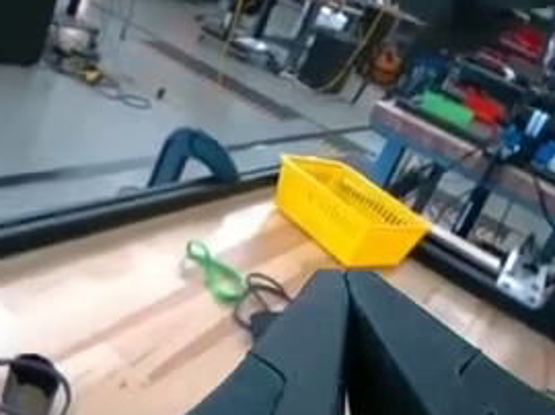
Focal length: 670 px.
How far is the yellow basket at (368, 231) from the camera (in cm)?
71.5
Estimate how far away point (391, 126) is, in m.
1.856
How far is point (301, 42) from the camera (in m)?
5.856
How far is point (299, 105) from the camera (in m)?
5.598
